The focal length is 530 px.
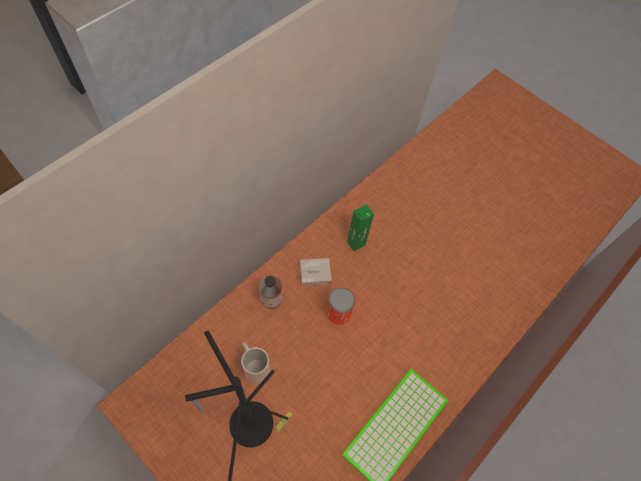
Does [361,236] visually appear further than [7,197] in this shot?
Yes

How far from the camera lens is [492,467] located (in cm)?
198.8

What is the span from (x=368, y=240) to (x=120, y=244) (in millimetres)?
736

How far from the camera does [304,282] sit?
157.4cm

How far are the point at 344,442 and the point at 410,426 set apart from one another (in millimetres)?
181

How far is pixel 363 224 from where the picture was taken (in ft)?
5.005

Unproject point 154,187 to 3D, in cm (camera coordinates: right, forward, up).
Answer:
(-43.6, 139.2, 13.8)

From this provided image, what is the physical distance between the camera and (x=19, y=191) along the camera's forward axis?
1074 millimetres

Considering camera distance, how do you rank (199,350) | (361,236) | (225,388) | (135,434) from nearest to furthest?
(225,388)
(135,434)
(199,350)
(361,236)

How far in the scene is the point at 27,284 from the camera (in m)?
1.277

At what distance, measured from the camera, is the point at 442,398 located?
1.448 metres

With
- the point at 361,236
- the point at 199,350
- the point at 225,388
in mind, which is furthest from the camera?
the point at 361,236

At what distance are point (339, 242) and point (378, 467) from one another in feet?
2.178

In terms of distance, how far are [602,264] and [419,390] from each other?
965 mm

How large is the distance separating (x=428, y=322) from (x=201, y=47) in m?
1.562

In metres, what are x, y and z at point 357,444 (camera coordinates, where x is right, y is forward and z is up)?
(0.097, 1.384, -0.531)

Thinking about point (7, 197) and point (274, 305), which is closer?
point (7, 197)

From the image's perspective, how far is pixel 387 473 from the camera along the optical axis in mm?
1352

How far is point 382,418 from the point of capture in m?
1.418

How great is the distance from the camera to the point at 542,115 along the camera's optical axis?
197.9cm

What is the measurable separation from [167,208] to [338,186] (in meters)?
1.045

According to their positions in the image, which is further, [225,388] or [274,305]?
[274,305]

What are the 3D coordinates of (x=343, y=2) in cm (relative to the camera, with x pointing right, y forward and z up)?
(6.3, 146.9, 65.7)
